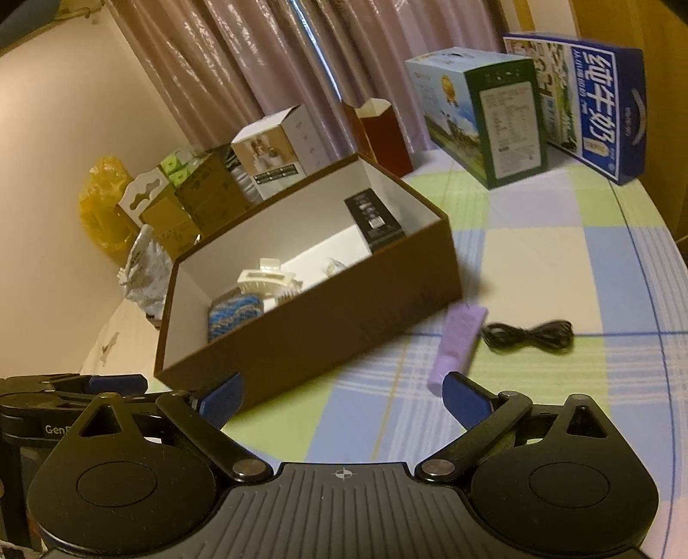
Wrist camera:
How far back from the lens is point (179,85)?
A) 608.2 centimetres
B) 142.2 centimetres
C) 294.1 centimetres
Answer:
B
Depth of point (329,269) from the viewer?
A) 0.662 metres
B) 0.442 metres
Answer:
B
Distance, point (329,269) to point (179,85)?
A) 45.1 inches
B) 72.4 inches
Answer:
B
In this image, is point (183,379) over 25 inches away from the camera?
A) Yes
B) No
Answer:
B
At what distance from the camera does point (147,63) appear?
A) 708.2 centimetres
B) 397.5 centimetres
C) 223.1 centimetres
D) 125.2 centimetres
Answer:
D
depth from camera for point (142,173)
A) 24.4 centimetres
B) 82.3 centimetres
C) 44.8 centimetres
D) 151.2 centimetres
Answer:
D
